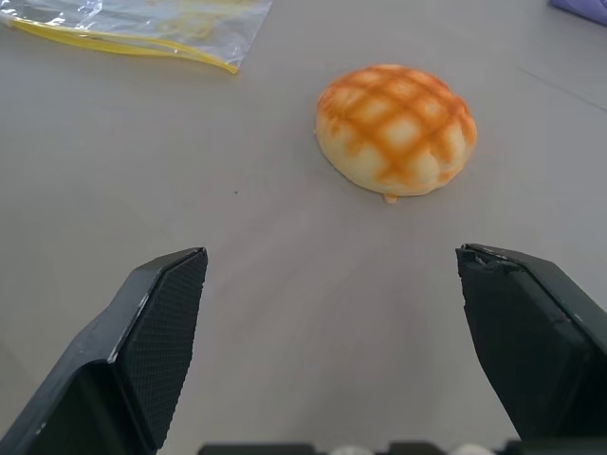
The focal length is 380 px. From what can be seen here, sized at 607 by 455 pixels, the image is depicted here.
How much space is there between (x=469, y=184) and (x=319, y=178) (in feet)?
0.308

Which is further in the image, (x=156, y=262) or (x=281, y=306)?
(x=281, y=306)

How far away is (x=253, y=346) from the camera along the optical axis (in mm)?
159

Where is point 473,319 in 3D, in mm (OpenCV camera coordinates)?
(43, 22, 91)

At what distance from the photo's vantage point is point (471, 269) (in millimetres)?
90

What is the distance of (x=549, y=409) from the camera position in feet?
0.210

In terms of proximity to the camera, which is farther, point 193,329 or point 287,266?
point 287,266

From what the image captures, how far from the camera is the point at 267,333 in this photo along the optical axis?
16.4cm

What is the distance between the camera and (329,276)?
0.607 ft

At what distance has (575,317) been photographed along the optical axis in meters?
0.061

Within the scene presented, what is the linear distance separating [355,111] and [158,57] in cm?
15.5

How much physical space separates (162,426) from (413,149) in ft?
0.590

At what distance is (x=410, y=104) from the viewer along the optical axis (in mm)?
210

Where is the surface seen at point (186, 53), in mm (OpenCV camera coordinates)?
(-82, -129, 271)

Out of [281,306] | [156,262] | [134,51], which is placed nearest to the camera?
[156,262]

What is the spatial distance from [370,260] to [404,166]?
0.056 m

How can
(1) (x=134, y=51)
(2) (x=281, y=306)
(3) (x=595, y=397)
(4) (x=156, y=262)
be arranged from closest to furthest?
1. (3) (x=595, y=397)
2. (4) (x=156, y=262)
3. (2) (x=281, y=306)
4. (1) (x=134, y=51)

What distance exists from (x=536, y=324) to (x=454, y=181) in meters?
0.179

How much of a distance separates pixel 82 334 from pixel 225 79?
23.5cm

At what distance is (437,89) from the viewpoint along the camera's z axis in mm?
220

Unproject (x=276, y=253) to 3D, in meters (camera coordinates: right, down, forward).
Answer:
(-0.011, 0.013, 0.191)

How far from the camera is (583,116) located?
283 millimetres

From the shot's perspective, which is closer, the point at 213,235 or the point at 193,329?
the point at 193,329
